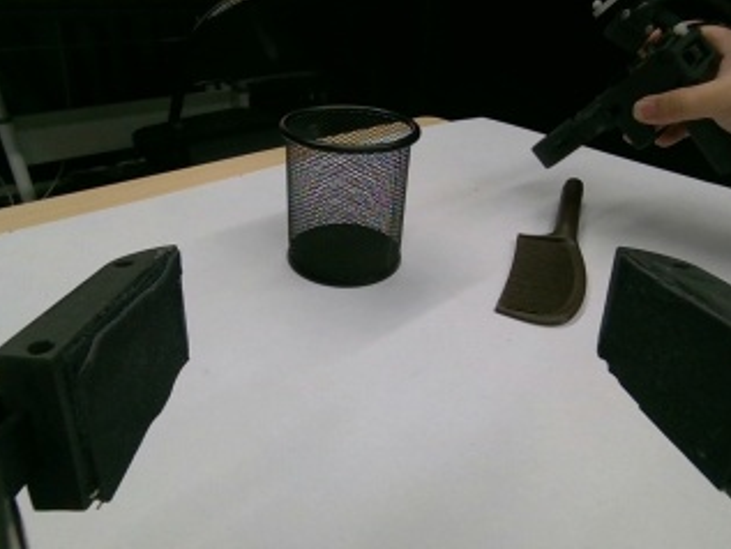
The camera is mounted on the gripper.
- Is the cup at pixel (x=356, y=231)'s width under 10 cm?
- yep
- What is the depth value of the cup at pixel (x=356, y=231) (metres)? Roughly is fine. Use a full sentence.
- The range from the camera to the cup at pixel (x=356, y=231) is 0.32 m.
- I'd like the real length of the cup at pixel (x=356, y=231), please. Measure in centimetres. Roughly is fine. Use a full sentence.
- Measured along its longest side, the cup at pixel (x=356, y=231) is about 13 cm.
